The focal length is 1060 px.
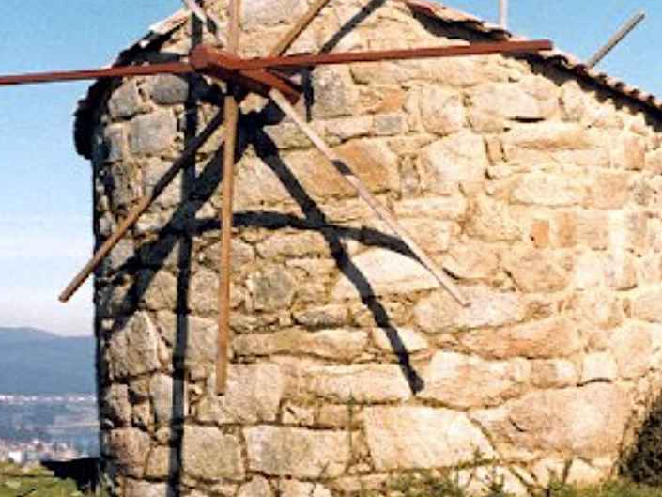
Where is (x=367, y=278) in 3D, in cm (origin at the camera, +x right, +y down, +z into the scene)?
(26, 22, 804)

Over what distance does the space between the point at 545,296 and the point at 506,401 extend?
0.83 metres

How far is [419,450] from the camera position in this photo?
799 cm

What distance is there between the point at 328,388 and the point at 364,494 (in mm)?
1031

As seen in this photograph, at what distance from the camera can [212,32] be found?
27.8 feet

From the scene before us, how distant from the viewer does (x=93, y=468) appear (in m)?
11.1

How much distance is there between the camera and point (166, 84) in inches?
342

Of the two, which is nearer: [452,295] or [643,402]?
[452,295]

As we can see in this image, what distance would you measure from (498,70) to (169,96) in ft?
8.55

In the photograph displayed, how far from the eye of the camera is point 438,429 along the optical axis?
26.3 ft

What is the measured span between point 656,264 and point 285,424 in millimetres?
3820

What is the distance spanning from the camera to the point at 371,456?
26.3ft

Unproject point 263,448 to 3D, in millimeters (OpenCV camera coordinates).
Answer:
(-524, 1533, 8186)

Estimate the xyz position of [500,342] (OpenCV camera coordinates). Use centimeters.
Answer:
(122, 69, 810)

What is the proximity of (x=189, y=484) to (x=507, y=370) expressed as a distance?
2.62 m

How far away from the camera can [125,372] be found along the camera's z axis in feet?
29.4

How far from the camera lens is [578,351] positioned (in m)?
8.39

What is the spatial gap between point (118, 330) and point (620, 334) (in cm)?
409

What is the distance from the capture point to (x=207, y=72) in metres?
7.78
